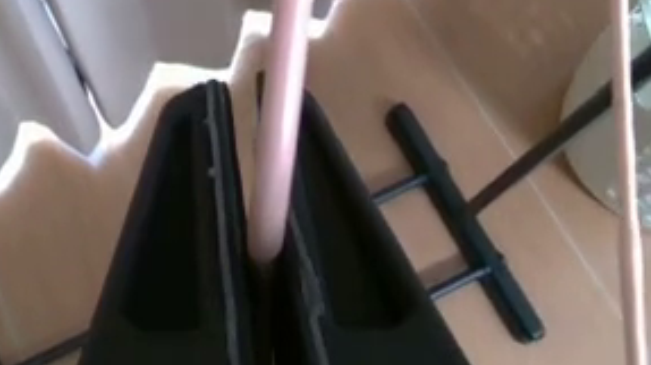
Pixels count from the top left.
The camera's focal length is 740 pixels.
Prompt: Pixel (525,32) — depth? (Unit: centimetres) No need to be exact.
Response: Roughly 134 centimetres from the viewpoint.

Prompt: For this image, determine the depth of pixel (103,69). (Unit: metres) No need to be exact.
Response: Depth: 0.98 metres.

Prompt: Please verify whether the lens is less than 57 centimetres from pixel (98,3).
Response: Nope.

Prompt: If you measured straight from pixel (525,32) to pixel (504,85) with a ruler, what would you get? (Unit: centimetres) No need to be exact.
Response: About 11 centimetres apart.

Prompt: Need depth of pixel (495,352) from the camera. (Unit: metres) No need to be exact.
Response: Approximately 1.17 metres.

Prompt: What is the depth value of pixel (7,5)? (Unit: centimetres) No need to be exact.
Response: Maybe 72 centimetres.

